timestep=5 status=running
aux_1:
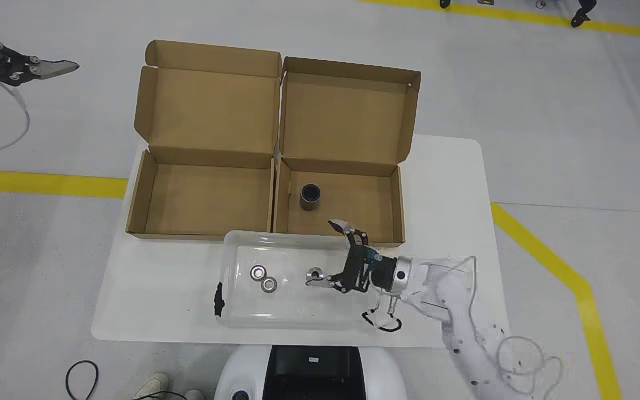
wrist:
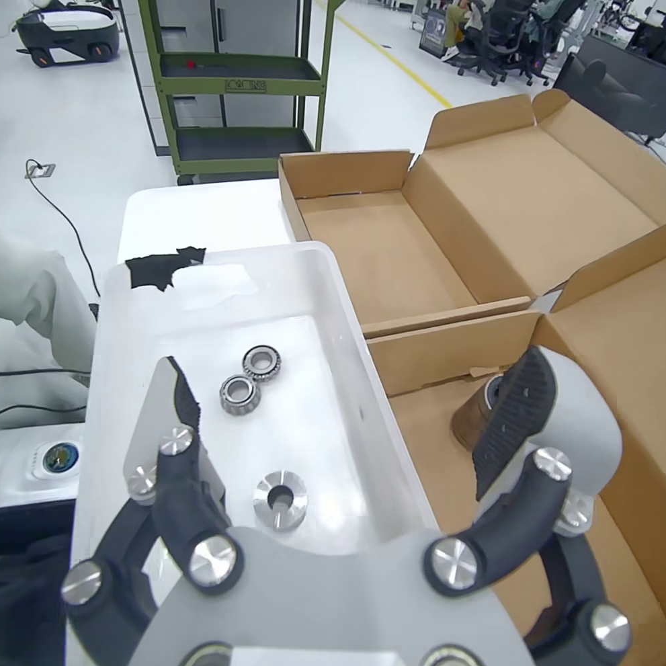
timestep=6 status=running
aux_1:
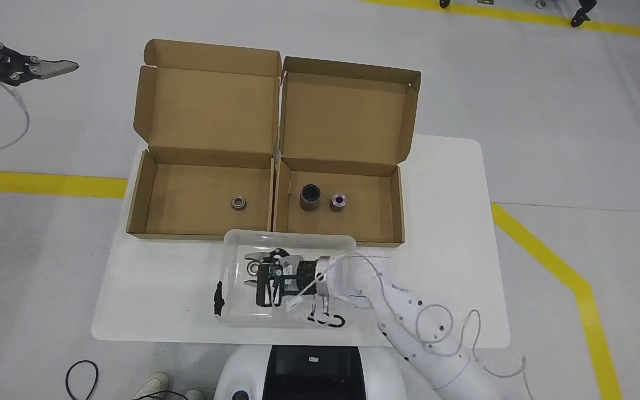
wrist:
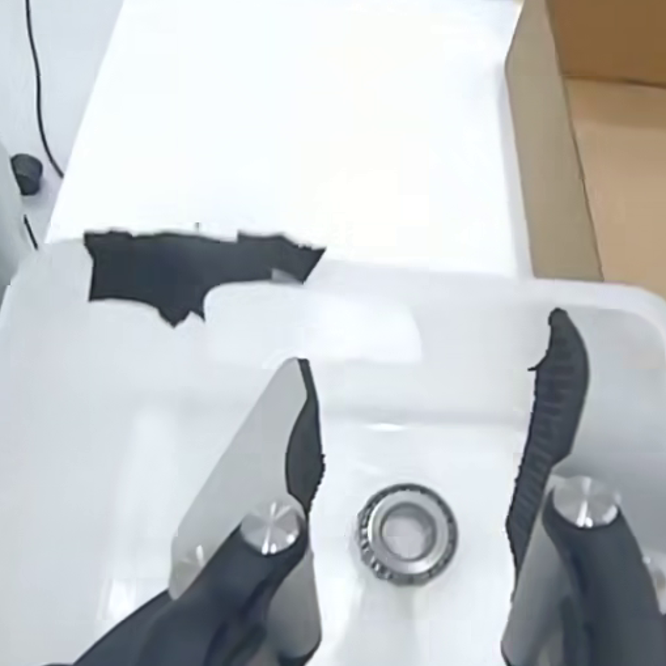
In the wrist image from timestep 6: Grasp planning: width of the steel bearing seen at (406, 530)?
3.9 cm

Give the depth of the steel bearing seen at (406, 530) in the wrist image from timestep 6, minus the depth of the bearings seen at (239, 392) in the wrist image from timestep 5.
-7.3 cm

